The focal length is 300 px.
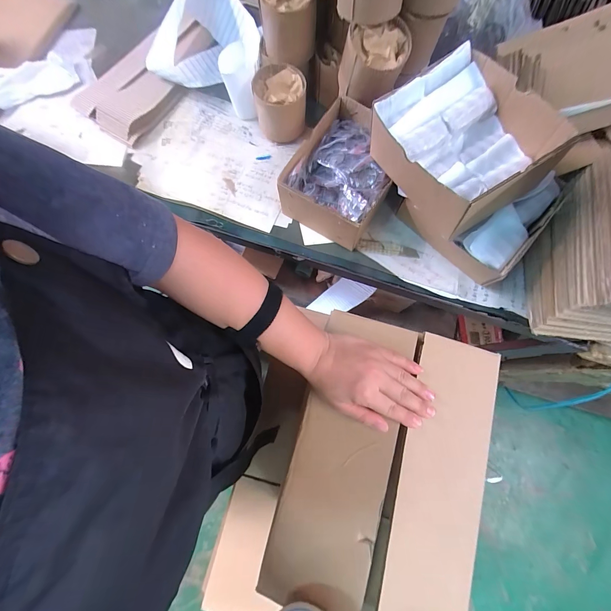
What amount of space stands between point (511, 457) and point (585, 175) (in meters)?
1.120

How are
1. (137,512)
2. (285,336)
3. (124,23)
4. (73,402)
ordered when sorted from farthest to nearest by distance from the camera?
(124,23) → (285,336) → (137,512) → (73,402)

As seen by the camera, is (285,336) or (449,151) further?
(449,151)

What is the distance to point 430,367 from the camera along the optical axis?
1.202 feet

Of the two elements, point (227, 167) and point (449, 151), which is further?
point (227, 167)

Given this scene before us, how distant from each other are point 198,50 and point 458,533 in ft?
3.045

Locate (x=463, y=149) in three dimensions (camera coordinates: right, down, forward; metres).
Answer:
(0.222, -0.219, 0.415)

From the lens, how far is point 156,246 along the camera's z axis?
24.5cm

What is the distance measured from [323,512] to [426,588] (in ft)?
0.440

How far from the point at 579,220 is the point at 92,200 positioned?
60.0cm

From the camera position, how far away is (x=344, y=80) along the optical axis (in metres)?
0.482

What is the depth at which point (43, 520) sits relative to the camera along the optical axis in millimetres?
117

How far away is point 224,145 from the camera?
57.7 centimetres

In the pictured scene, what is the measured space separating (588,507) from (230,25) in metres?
1.874

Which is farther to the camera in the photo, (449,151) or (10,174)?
(449,151)

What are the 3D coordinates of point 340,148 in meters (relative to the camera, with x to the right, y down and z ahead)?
(0.057, -0.257, 0.486)

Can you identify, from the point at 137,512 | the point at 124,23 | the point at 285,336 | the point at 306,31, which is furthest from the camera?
the point at 124,23

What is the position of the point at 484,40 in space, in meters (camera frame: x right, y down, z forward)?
(0.300, -0.445, 0.497)

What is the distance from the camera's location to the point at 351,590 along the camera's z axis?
0.314m

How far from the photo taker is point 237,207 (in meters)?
0.550

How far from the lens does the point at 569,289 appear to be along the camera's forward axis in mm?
425

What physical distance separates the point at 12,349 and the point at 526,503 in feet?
5.044

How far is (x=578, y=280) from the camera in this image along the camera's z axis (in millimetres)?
415
